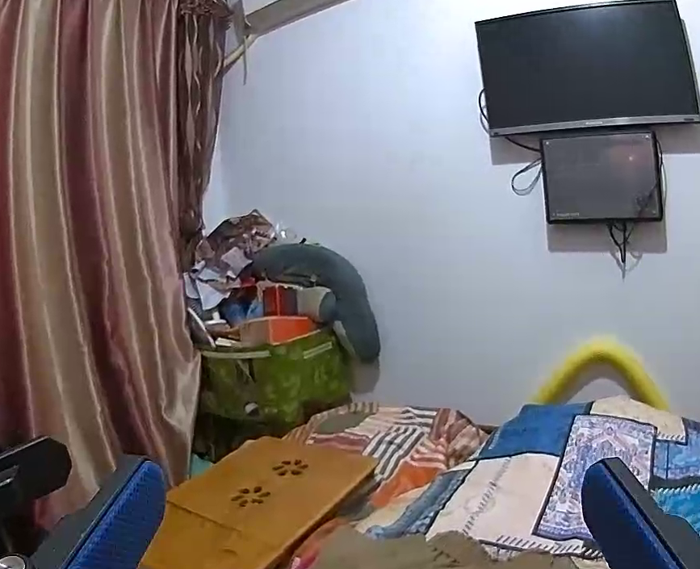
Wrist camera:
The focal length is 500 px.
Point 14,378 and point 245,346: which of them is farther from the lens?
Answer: Point 245,346 lies farther out.
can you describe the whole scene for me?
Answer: it's a lived-in bedroom corner with a pale wall, a long striped curtain on the left and screens mounted up on the right. a messy pile of stuff overflows a green bag in the corner, and a wooden board with flower cutouts lies near the colorful patchwork bedding. two blue-padded gripper fingers poke in at the bottom.
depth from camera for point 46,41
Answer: 1.54 m, roughly.
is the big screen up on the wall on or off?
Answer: looks off, it's dark
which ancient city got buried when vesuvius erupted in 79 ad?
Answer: pompeii (herculaneum too)
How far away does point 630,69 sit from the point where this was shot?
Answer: Roughly 1.32 m.
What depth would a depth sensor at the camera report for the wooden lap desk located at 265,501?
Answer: Maybe 0.89 m.
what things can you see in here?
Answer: there's a wall-mounted tv with a smaller dark panel under it, a shiny curtain, a stuffed green storage bag, a wooden lap desk, patterned bedding and a curved yellow thing.
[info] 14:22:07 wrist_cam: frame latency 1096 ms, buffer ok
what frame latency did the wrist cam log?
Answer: it logged a frame latency of 1096 ms.
